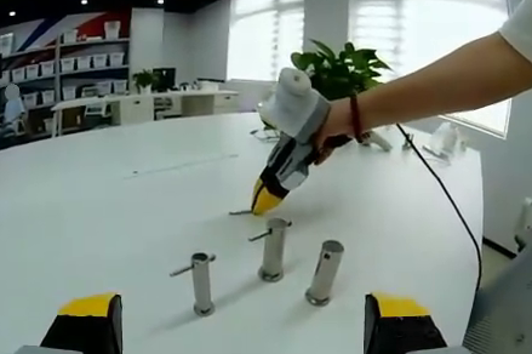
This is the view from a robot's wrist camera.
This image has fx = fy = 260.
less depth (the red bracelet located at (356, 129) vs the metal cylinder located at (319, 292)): The metal cylinder
